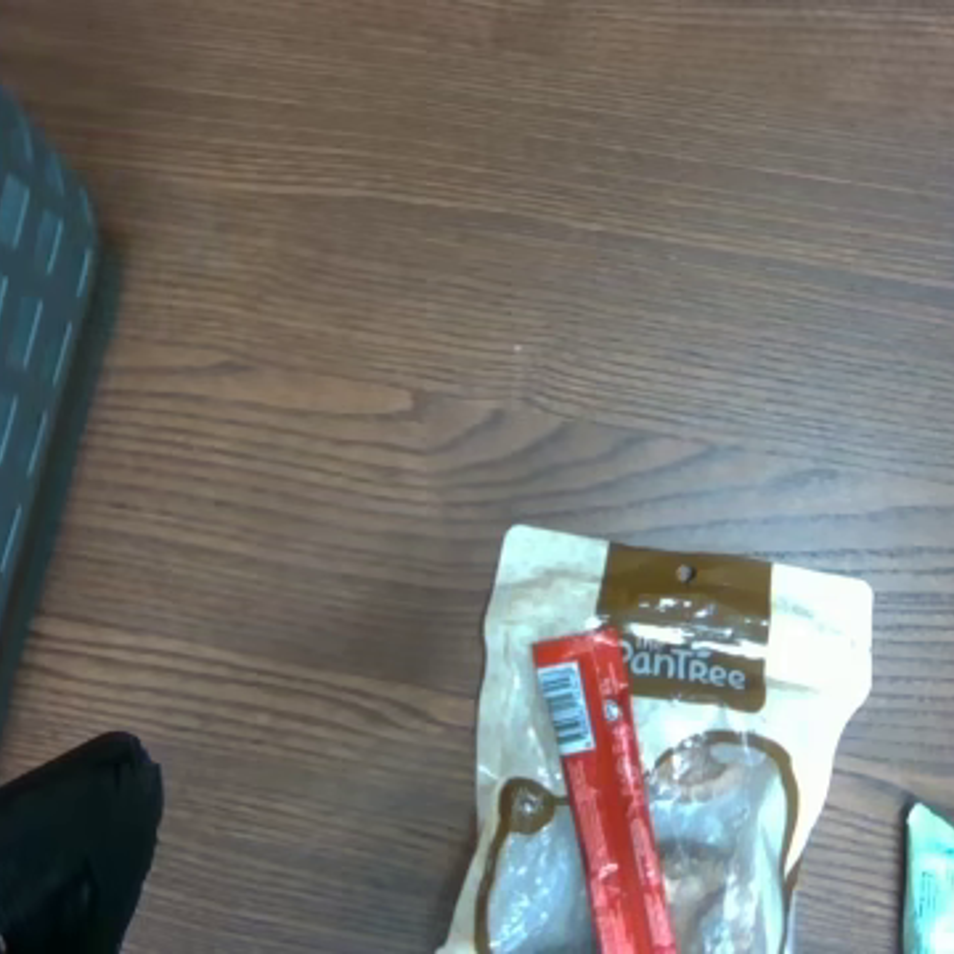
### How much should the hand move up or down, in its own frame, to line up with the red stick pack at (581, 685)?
It's 5.5 in down.

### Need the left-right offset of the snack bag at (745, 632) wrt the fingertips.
About 2.3 in right, I think.

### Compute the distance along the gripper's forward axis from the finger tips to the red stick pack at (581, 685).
7.3 in ahead.

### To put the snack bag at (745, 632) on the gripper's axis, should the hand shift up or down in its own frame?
Shift down.

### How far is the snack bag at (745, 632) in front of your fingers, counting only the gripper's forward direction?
8.3 in in the pointing direction.

